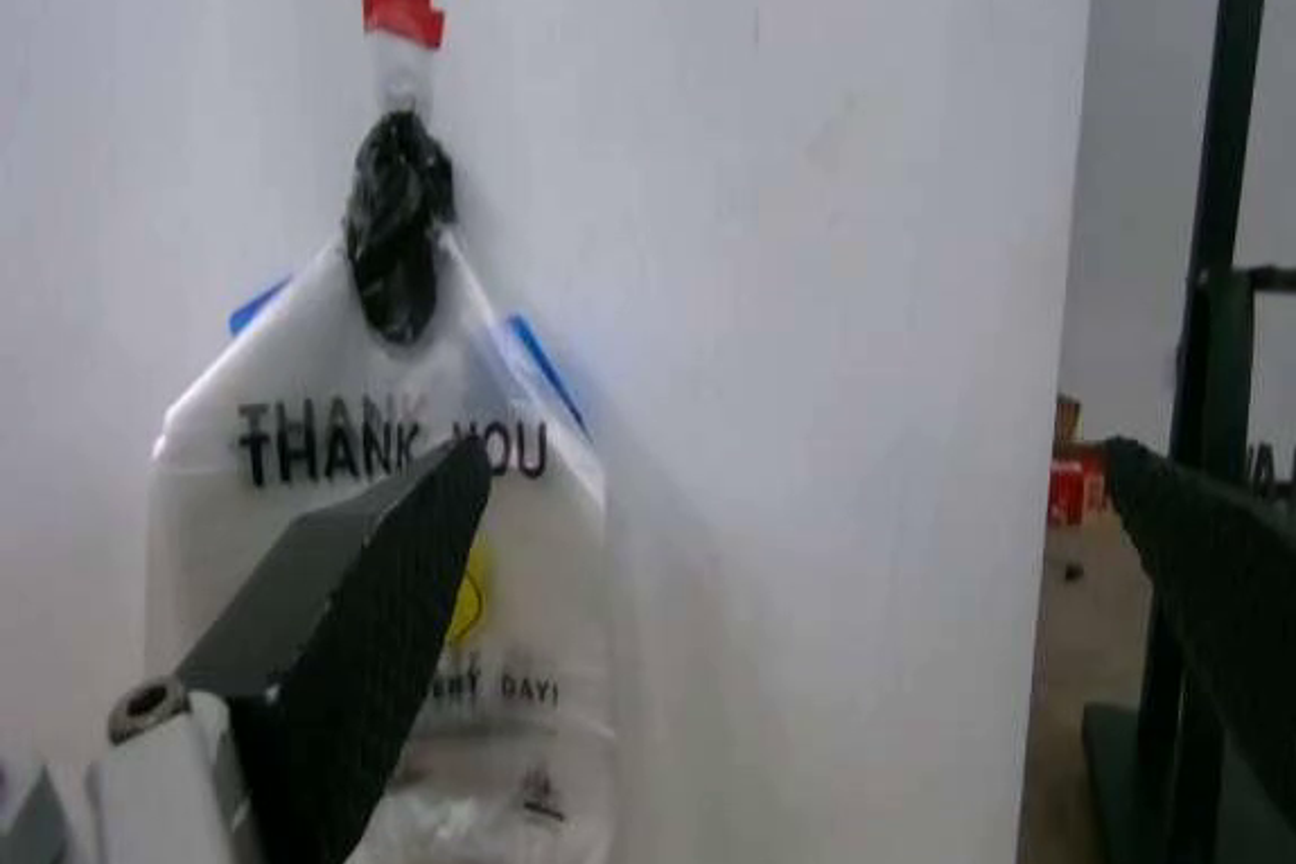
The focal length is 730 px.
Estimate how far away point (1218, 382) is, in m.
0.853
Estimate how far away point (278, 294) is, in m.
0.555
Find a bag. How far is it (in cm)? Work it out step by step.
Position in the image: (384, 355)
Edge pixels: (154, 453), (588, 439)
Size in the image = sqrt((588 - 154)**2 + (453 - 439)**2) = 434 px
True size ~ 29.5 cm
Distance from the camera = focal length * true size / size in the image = 730 * 29.5 / 434 = 49.6 cm
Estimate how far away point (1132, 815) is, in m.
0.914
